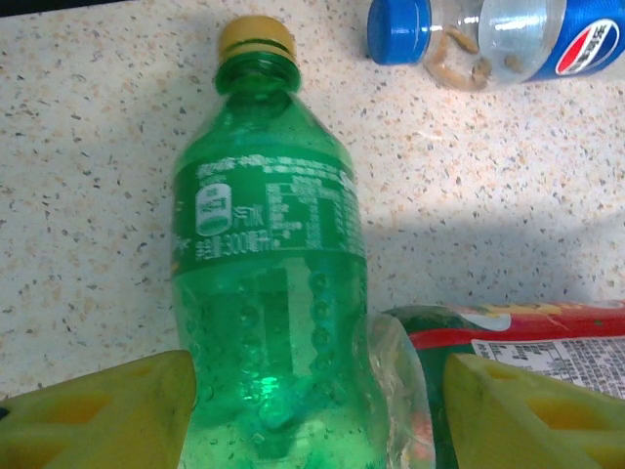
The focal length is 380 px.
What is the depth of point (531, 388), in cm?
7.1
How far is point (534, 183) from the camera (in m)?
0.191
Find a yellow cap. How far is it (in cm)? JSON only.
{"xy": [256, 37], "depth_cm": 13.9}
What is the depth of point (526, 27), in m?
0.165
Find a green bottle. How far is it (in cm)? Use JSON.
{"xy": [269, 293], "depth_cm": 9.9}
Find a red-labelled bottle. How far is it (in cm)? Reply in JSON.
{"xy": [532, 342], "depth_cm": 9.8}
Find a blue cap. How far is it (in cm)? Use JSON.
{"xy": [398, 29], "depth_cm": 16.0}
